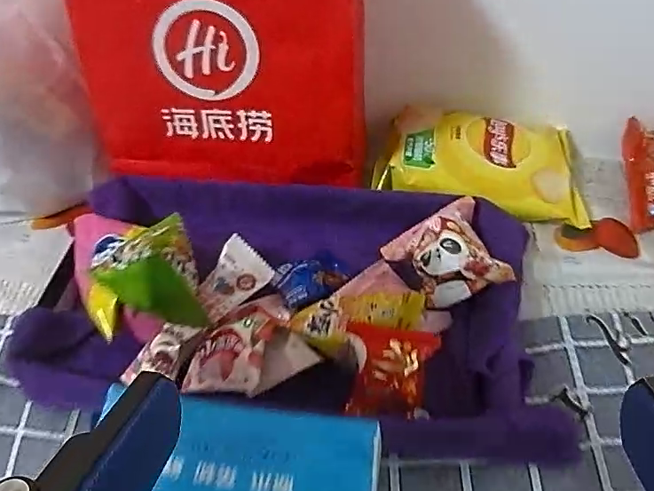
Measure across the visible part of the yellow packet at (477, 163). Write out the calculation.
Actual size ~ 16.9 cm
Edge pixels: (386, 149), (573, 179)
Size in the image = sqrt((573 - 386)**2 + (179 - 149)**2) = 189 px
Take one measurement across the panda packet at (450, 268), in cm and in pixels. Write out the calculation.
Actual size ~ 6.4 cm
Edge pixels: (424, 220), (467, 298)
Size in the image = sqrt((467 - 424)**2 + (298 - 220)**2) = 89 px
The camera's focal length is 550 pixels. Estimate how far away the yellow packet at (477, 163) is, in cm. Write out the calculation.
Distance = focal length * actual size / size in the image = 550 * 16.9 / 189 = 49.2 cm
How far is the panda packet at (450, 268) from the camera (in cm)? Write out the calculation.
Distance = focal length * actual size / size in the image = 550 * 6.4 / 89 = 39.6 cm
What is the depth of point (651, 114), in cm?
52.5
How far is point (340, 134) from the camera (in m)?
0.410
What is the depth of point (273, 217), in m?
0.444
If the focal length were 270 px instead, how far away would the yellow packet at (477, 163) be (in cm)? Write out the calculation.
Distance = focal length * actual size / size in the image = 270 * 16.9 / 189 = 24.1 cm
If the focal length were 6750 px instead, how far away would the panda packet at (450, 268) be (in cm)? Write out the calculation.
Distance = focal length * actual size / size in the image = 6750 * 6.4 / 89 = 485.4 cm
